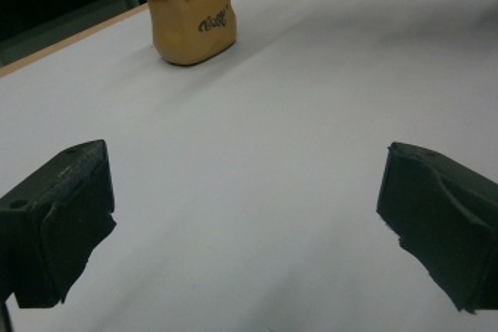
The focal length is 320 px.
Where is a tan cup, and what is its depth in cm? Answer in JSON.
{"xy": [194, 18], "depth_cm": 27.8}
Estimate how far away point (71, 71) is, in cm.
35.0
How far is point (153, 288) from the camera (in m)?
0.148
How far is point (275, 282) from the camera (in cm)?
14.1
